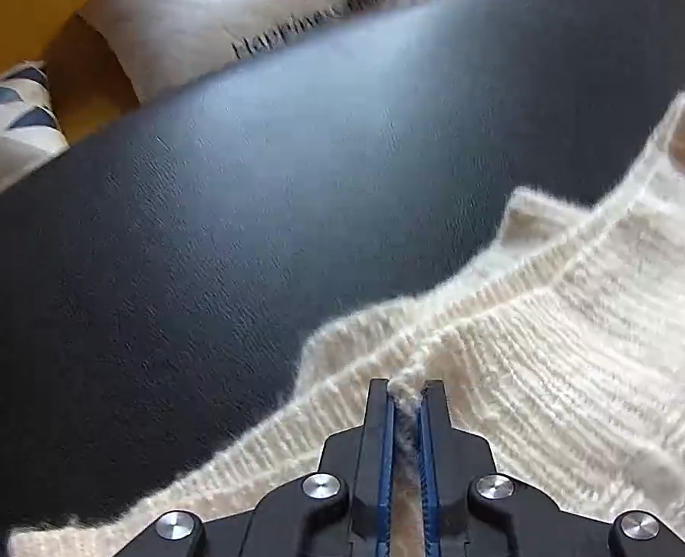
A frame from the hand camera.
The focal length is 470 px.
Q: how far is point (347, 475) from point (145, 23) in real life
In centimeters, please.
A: 63.0 cm.
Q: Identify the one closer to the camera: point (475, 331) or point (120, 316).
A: Point (475, 331).
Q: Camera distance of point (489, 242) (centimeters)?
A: 21.1 cm.
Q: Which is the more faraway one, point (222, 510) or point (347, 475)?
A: Point (222, 510).
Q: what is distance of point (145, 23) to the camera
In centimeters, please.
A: 51.9 cm.
